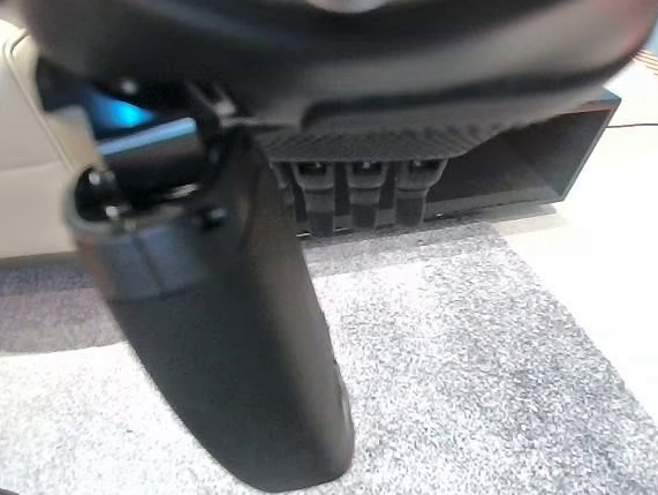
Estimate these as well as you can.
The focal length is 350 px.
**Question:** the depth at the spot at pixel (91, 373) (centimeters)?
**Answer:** Somewhere near 44.8 cm.

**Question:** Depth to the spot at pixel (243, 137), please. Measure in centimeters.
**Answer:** I'd estimate 6.6 cm.

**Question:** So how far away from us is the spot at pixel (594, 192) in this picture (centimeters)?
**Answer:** Depth: 67.8 cm.

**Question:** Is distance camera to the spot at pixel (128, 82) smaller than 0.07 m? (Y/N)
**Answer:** Y

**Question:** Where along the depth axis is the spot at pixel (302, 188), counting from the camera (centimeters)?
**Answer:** 12.3 cm, roughly.

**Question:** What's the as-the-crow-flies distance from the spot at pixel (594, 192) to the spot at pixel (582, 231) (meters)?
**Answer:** About 0.133 m.

